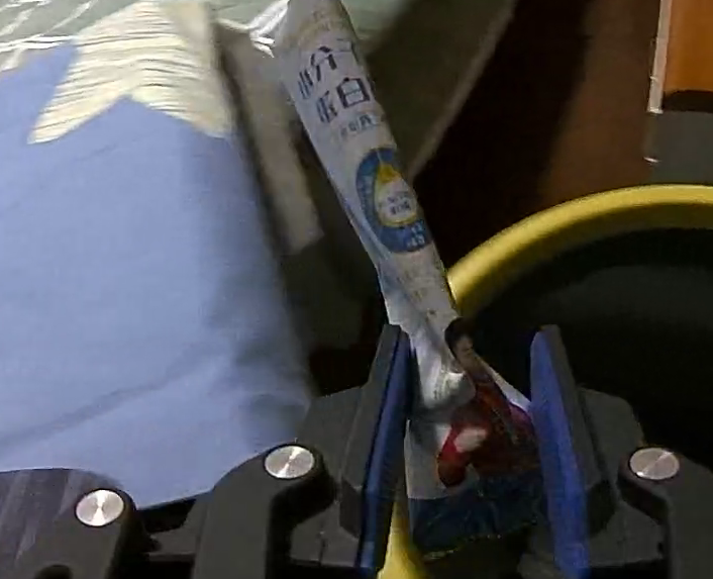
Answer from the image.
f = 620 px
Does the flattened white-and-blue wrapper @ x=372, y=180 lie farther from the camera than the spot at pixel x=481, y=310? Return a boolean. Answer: false
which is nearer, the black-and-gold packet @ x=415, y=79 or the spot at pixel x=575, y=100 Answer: I don't see a black-and-gold packet.
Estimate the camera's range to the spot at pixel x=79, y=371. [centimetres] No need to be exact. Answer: The depth is 22 centimeters.
